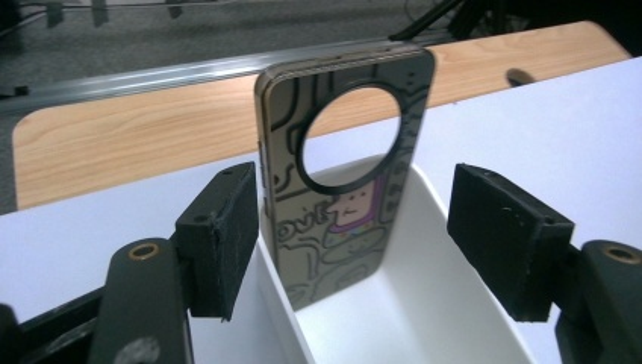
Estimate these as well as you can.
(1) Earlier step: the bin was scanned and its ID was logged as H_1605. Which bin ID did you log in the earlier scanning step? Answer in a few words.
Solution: Bin ID H_1605
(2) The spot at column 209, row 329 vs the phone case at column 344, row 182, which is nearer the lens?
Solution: phone case at column 344, row 182
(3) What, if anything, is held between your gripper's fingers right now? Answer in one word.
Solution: Nothing
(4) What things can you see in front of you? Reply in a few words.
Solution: Phone-shaped item, white open box, wooden-edged table, gripper fingers
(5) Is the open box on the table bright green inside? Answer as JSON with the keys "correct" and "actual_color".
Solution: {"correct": false, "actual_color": "white"}
